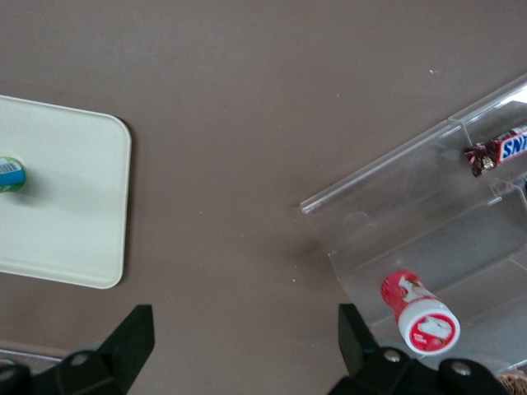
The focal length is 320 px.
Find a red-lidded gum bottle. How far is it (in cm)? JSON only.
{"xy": [419, 313], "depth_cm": 30.6}
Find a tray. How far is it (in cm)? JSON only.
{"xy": [75, 214], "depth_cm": 47.0}
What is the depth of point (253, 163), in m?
0.445
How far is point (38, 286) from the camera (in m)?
0.504
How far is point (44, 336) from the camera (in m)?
0.528
